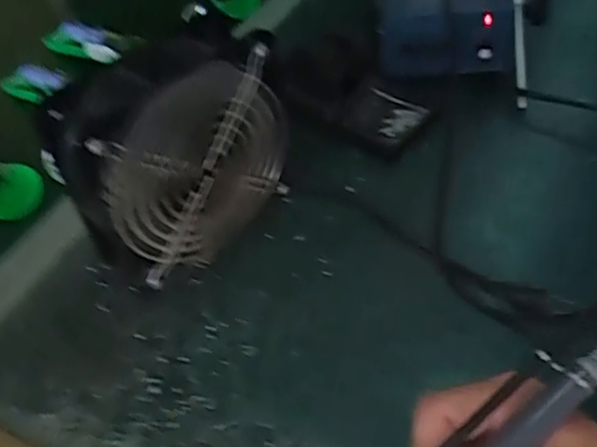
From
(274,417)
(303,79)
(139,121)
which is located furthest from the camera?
(303,79)

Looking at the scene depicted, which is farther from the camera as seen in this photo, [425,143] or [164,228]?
[425,143]

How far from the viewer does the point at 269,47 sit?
0.353 meters

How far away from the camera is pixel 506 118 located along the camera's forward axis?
18.50 inches

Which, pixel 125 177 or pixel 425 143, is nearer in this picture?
pixel 125 177

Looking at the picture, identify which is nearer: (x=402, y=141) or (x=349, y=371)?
(x=349, y=371)

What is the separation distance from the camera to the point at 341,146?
0.464 meters

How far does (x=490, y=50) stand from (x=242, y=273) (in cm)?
22.7

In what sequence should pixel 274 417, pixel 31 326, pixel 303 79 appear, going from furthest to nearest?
pixel 303 79
pixel 31 326
pixel 274 417

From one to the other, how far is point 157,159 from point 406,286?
0.178 m

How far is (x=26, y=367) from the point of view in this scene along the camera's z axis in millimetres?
385

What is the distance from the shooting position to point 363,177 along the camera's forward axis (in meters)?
0.462

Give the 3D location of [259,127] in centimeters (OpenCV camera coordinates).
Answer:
(-2.4, -6.0, 38.5)

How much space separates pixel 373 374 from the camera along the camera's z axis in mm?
378

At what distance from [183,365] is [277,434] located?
0.074 metres

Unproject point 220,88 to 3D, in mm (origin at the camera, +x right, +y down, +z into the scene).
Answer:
(-44, -76, 347)

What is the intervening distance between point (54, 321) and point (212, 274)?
0.347ft

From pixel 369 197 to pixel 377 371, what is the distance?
132mm

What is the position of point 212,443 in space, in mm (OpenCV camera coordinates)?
(-49, 125, 352)

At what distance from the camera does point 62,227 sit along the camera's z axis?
0.448 m

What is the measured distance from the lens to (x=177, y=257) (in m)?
0.405

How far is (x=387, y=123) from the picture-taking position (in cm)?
47.5

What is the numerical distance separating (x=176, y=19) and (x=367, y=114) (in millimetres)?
223
